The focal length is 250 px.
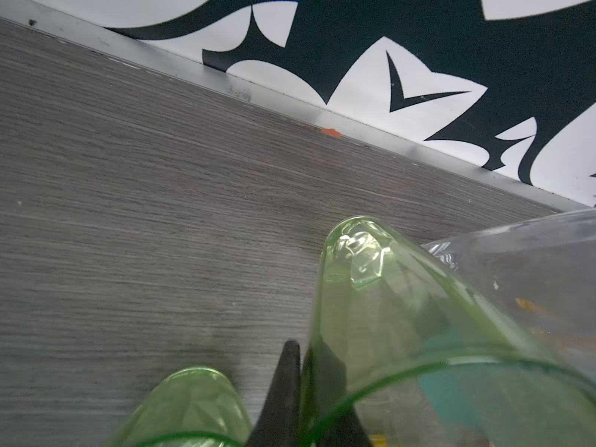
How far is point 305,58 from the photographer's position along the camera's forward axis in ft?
0.668

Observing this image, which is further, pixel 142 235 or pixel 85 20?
pixel 85 20

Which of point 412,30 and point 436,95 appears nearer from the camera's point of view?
point 412,30

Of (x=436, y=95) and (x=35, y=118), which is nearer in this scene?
(x=35, y=118)

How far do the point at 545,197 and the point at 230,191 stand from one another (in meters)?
0.424

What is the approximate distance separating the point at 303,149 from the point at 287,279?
107 millimetres

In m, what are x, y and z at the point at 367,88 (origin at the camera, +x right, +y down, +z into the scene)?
(0.064, -0.117, 0.225)

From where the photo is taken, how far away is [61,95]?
0.568 feet

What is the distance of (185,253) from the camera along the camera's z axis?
0.183 metres

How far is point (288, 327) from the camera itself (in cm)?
19.8

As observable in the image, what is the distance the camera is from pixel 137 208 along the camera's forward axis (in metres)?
0.178

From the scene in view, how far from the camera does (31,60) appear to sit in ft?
0.559

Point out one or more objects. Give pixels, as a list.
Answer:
- green glass (384,309)

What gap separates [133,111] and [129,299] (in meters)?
0.125

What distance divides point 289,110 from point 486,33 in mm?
159

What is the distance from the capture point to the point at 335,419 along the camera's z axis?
6.1 centimetres

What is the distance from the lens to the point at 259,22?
181 mm

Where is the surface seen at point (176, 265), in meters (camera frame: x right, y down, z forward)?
(-0.086, 0.027, 0.181)
